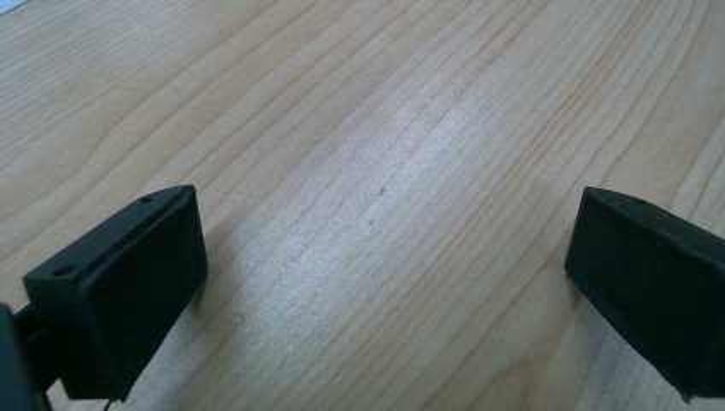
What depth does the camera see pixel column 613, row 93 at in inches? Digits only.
4.8
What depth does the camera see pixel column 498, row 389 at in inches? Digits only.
3.5
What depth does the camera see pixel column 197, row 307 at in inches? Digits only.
3.7
